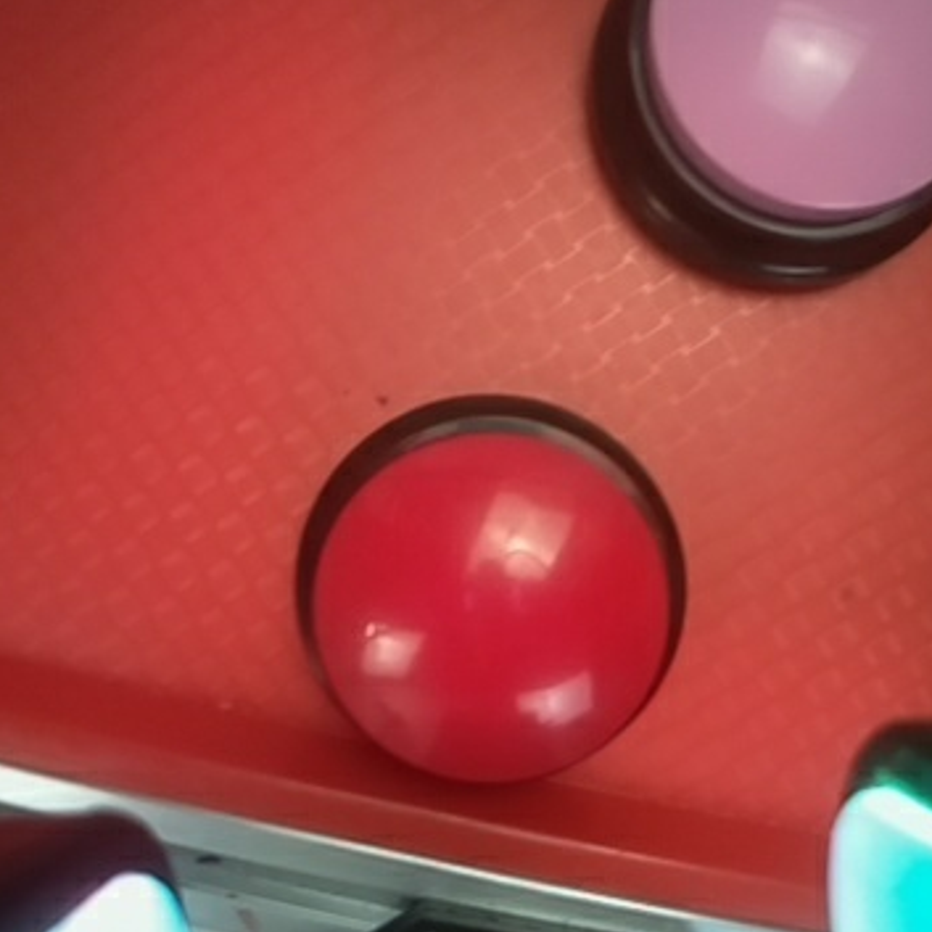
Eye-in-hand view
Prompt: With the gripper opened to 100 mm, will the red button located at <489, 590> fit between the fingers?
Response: Yes

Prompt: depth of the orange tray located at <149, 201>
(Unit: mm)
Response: About 194 mm

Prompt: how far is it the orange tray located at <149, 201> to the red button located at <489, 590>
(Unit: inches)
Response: About 4.7 in

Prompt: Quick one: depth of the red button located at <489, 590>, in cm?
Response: About 16.6 cm

